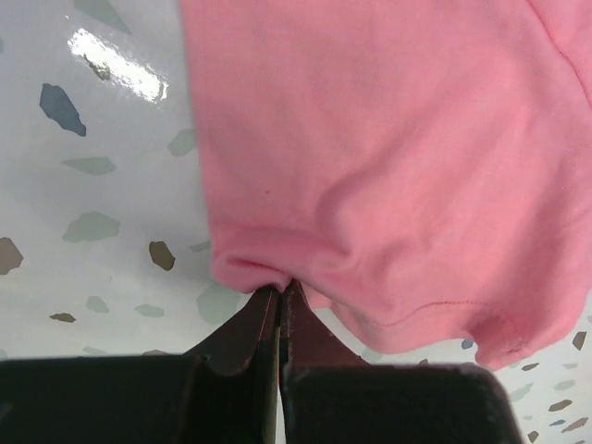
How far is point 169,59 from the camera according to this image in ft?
0.336

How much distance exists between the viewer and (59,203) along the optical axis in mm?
120

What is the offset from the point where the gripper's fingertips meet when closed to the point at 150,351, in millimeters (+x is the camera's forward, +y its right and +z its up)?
(14, -60, -33)

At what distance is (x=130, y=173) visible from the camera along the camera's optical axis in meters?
0.118

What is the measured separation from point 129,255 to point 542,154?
0.523 ft

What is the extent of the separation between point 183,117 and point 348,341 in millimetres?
127

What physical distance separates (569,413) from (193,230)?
288 mm

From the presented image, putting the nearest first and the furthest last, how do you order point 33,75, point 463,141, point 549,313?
point 33,75 → point 463,141 → point 549,313

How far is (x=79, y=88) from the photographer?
10.3cm

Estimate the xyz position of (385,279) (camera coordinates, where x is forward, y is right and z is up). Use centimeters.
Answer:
(15.1, 3.5, -2.3)

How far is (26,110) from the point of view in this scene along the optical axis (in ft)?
0.341

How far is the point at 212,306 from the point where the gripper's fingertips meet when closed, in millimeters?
32

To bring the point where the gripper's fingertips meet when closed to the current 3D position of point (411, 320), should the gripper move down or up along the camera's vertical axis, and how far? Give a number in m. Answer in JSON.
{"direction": "down", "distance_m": 0.020}

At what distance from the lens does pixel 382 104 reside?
0.384 feet

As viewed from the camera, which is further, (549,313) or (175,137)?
(549,313)

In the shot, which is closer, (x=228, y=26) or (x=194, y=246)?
(x=228, y=26)

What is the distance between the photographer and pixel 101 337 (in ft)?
0.502

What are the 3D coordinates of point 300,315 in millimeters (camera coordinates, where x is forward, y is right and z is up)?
(100, -1, -25)

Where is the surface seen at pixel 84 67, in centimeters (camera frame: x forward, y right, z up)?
(10.0, -6.1, 4.4)

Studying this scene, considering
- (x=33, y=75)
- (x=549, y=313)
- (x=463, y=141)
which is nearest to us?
(x=33, y=75)

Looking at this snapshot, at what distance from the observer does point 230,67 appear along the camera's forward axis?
10.6 centimetres

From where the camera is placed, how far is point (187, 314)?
153 mm

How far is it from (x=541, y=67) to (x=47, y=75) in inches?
5.91

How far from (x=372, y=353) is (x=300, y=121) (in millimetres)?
125

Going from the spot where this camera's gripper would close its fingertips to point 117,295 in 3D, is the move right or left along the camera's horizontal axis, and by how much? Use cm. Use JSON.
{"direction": "left", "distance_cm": 6.6}

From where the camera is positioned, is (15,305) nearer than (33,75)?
No

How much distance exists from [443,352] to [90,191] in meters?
0.183
